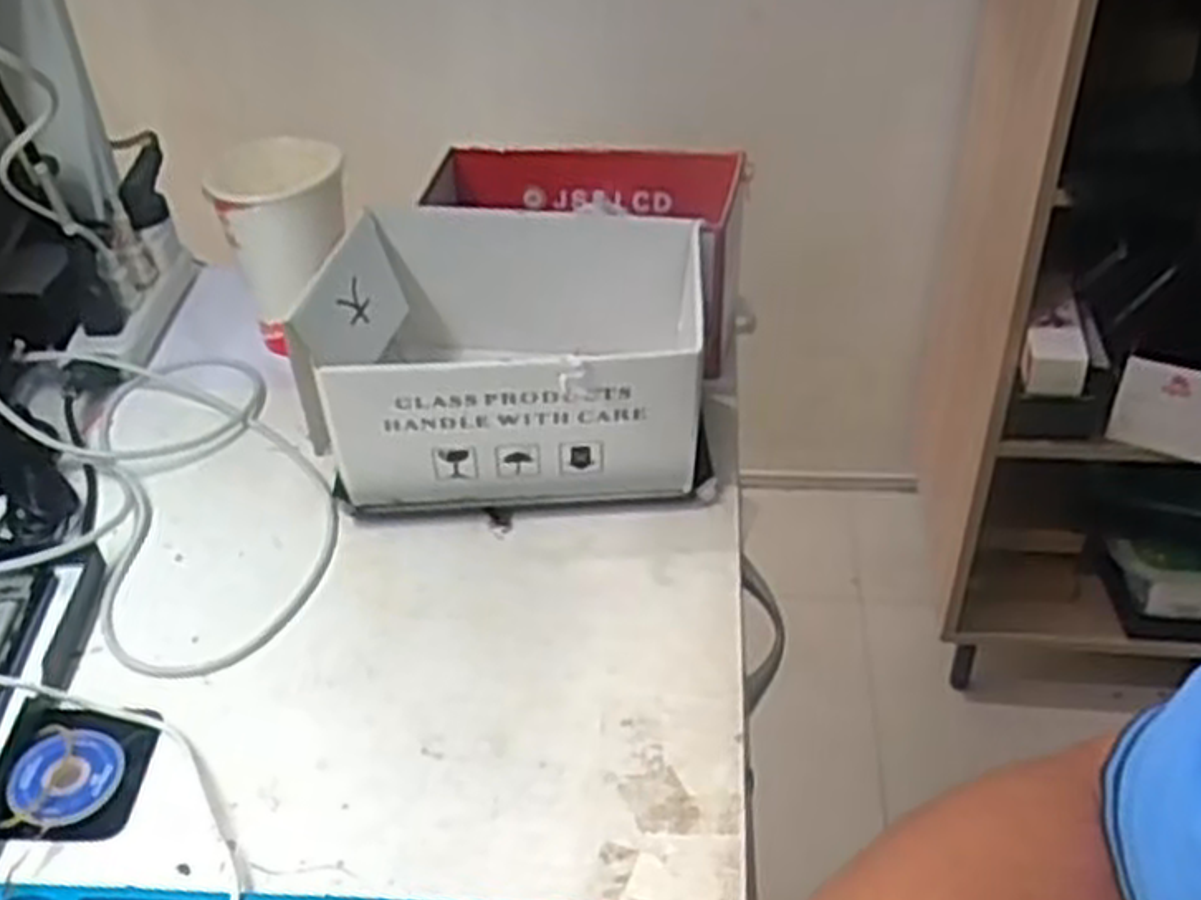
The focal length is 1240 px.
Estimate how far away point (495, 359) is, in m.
0.570
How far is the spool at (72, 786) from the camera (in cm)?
50.2
